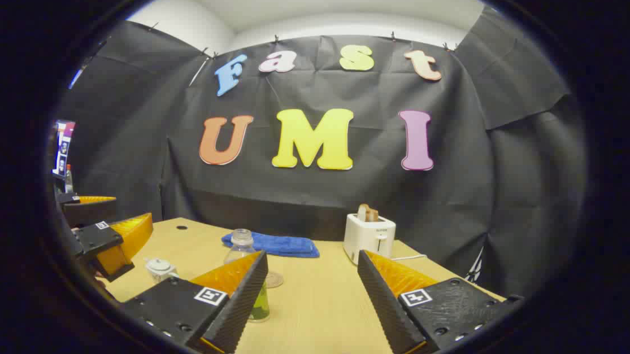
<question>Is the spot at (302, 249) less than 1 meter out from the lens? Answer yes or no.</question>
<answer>Yes</answer>
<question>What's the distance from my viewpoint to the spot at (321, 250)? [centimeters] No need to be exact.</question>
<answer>68 centimeters</answer>
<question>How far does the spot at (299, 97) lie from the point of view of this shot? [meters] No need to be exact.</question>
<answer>0.87 meters</answer>
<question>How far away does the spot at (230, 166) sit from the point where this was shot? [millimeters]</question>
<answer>850 millimeters</answer>
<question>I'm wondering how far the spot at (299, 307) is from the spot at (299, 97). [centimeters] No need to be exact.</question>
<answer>99 centimeters</answer>
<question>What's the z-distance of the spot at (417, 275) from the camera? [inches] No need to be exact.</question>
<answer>4 inches</answer>
